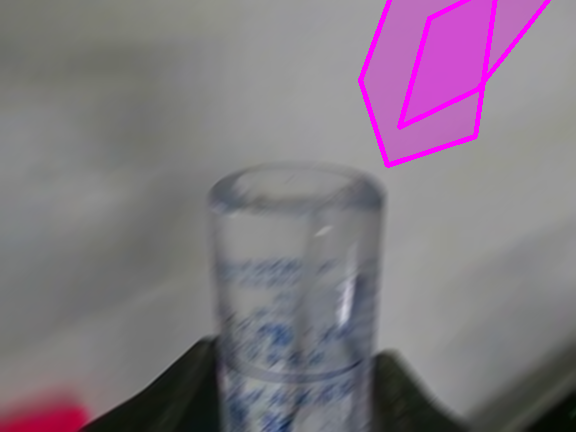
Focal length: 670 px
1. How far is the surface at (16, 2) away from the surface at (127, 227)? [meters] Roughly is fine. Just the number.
0.07
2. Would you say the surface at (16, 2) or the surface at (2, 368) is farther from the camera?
surface at (2, 368)
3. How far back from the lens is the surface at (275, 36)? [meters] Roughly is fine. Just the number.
0.23
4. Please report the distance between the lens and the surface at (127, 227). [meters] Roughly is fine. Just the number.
0.22
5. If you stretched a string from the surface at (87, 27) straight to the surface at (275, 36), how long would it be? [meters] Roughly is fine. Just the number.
0.06
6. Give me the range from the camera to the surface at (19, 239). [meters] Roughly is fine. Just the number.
0.19
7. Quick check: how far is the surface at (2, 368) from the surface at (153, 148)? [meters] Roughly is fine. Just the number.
0.08
